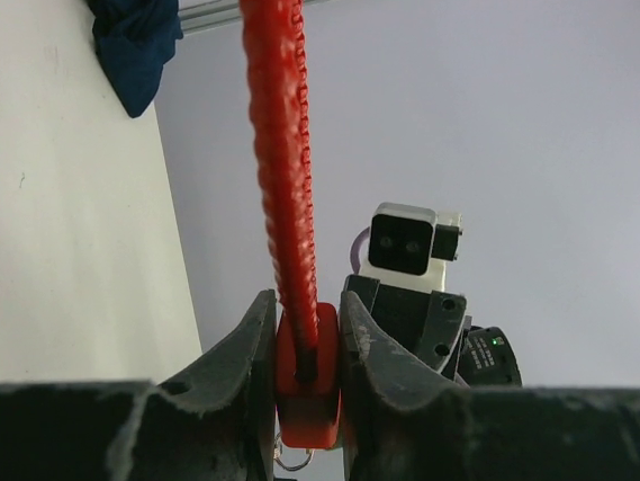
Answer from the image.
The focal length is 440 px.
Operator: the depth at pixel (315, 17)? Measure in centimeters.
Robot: Maybe 80.3 cm.
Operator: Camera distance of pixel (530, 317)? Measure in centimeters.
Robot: Maybe 76.0 cm.
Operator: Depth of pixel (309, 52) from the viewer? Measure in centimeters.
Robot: Maybe 80.0 cm.
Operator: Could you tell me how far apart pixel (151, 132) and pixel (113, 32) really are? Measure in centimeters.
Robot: It comes to 16.8 cm.
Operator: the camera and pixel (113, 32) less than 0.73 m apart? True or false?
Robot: True.
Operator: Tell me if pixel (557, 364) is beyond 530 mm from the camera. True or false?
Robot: True.
